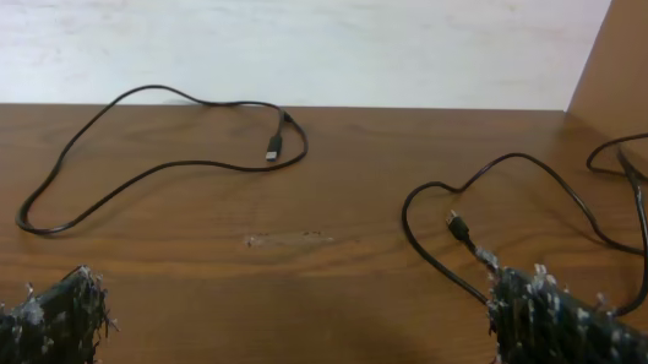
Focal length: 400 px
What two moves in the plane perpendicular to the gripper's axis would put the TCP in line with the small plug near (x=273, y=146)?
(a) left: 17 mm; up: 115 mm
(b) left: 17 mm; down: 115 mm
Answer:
b
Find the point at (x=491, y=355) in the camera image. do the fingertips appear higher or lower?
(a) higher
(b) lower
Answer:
a
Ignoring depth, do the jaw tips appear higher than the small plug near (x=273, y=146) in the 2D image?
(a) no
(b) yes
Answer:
a
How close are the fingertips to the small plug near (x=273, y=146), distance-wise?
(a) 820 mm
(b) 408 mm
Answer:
b
